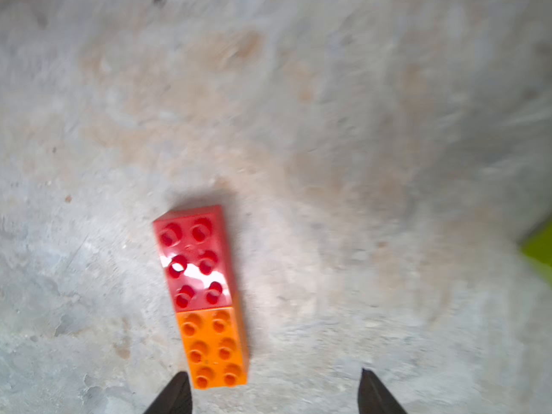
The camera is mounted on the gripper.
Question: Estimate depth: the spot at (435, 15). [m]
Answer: 0.141

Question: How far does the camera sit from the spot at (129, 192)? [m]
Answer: 0.160

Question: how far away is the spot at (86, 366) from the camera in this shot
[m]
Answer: 0.184

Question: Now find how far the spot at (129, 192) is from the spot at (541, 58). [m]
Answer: 0.216

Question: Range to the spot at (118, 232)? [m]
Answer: 0.165

